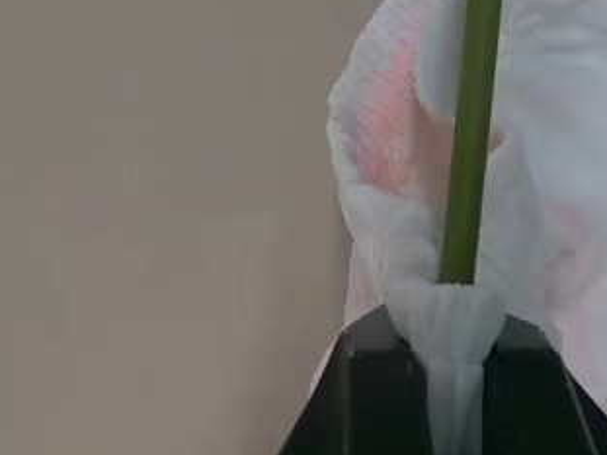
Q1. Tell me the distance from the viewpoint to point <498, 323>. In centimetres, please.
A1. 7.3 cm

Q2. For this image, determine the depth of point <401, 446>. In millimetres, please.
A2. 62 mm

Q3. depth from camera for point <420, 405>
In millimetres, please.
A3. 66 mm

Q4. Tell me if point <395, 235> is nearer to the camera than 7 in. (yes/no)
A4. yes

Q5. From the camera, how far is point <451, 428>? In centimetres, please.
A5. 7.0 cm

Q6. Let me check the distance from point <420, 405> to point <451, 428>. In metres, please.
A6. 0.007 m

